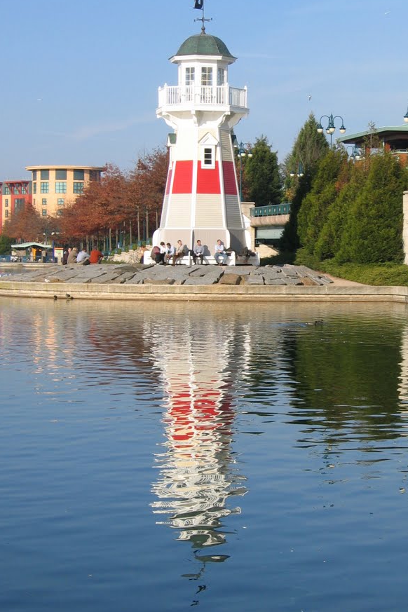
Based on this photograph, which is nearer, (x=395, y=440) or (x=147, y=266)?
(x=395, y=440)

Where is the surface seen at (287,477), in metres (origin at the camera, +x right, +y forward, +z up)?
(0.90, 10.85, -1.86)

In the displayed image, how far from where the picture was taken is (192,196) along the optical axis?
2036 inches

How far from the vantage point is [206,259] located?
50475 mm

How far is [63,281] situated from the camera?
46.0 m

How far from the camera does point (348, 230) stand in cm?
4553

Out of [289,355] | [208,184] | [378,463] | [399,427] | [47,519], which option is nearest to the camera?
[47,519]

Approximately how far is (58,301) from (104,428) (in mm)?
29224

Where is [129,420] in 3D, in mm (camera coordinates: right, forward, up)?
(-1044, 14028, -1608)

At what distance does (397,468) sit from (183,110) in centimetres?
4215

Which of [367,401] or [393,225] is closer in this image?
[367,401]

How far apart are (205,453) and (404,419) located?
3.65 meters

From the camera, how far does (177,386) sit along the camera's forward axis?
1716 centimetres

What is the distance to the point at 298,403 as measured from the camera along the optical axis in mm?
15724

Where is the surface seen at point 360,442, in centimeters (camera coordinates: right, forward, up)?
(199, 1272, -172)

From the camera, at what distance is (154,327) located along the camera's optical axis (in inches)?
1121

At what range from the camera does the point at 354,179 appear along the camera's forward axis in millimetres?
48868

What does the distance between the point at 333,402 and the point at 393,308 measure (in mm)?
21578

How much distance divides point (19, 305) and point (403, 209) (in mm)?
17294

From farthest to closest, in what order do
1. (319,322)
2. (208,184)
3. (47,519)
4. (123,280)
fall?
(208,184), (123,280), (319,322), (47,519)

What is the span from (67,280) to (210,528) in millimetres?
37402

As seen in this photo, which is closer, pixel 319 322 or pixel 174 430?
pixel 174 430

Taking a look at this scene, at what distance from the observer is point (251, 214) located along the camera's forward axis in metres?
76.7
